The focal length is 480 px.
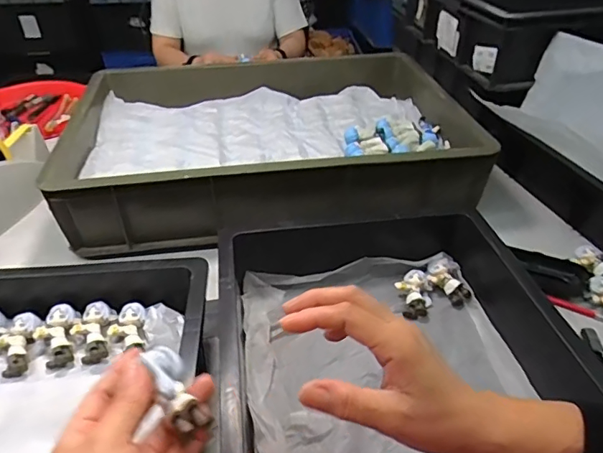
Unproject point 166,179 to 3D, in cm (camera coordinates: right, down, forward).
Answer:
(-16.4, -5.8, 58.1)

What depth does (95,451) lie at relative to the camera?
0.726 feet

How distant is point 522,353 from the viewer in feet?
1.594

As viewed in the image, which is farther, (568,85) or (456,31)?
(456,31)

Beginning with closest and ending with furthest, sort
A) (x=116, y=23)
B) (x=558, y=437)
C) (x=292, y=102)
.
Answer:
(x=558, y=437) → (x=292, y=102) → (x=116, y=23)

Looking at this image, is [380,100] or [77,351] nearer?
[77,351]

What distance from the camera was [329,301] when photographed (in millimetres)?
317

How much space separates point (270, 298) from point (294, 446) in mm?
186

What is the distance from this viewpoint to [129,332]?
18.44 inches

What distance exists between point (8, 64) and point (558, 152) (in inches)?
82.52

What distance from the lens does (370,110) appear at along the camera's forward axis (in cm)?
82.7

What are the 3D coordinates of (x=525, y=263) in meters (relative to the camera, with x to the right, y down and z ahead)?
(0.276, 0.045, 0.591)

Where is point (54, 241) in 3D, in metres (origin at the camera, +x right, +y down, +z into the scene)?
(-0.339, 0.021, 0.655)

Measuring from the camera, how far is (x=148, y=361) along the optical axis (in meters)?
0.289

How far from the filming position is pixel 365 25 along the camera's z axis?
1.893 m

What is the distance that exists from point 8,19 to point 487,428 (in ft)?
7.242

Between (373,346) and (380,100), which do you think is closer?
(373,346)

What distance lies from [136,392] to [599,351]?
46.6 cm

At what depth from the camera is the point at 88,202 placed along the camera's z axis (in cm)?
58.1

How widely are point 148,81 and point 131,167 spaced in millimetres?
264

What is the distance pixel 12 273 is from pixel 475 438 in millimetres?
461

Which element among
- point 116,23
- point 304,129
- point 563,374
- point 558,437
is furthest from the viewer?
point 116,23

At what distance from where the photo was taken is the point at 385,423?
0.277 metres
